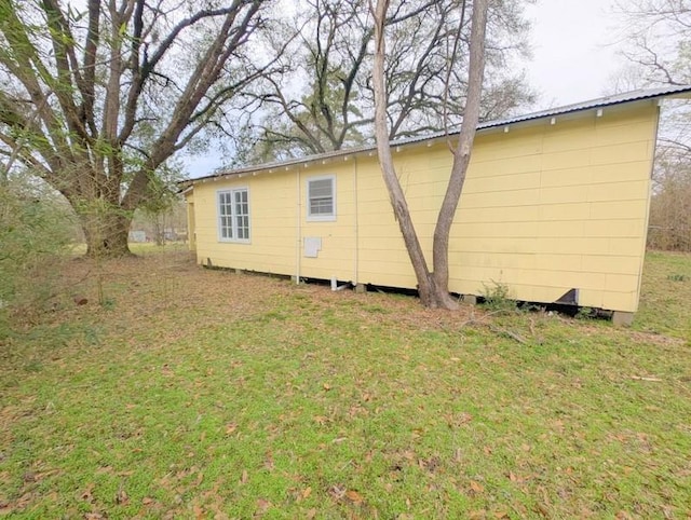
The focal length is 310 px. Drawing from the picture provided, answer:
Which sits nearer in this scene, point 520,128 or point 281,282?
point 520,128

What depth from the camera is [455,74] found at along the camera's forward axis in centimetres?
1208

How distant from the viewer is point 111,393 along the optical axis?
2545 millimetres

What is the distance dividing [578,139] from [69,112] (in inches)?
334

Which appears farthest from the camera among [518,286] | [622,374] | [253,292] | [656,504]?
[253,292]

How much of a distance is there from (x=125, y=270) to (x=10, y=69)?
269 inches

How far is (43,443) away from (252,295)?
3.96 metres

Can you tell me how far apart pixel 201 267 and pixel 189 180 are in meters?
2.52

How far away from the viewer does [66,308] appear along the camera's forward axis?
4648 millimetres

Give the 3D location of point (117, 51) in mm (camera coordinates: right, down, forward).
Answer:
(-2301, -2105, 3133)

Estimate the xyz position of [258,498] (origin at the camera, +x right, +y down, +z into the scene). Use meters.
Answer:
(-0.44, 1.21, 1.57)

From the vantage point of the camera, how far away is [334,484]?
1.65 metres

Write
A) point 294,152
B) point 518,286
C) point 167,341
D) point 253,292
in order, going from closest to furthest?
point 167,341 < point 518,286 < point 253,292 < point 294,152

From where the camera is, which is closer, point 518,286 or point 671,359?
point 671,359

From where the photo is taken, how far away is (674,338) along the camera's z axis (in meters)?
3.52

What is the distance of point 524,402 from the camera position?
236 cm

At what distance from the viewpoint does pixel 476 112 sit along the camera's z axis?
14.0 ft

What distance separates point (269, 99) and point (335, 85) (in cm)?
323

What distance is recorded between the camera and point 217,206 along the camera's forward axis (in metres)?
8.55

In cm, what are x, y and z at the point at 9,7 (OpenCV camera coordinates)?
(-204, -154, 189)

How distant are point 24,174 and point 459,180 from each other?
15.3ft

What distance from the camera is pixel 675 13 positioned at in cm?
1088

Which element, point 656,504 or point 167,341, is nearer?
point 656,504
